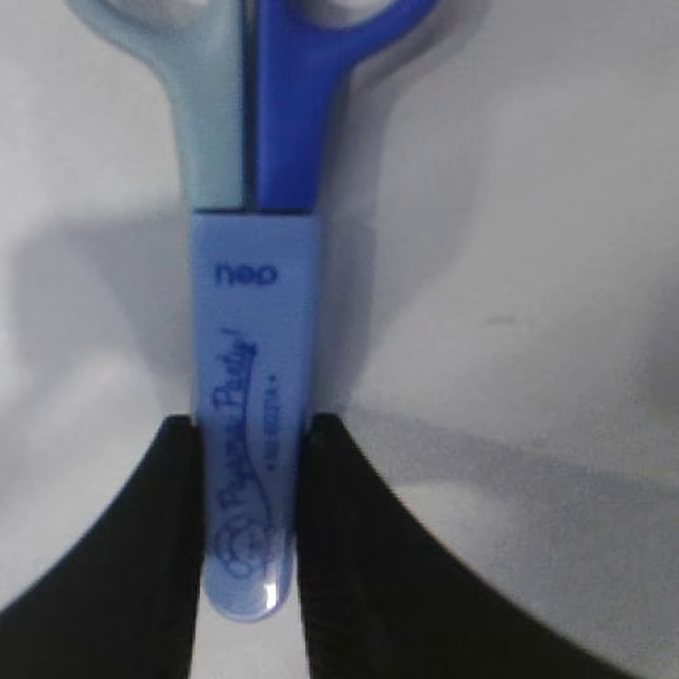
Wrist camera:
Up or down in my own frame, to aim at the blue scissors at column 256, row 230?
It's up.
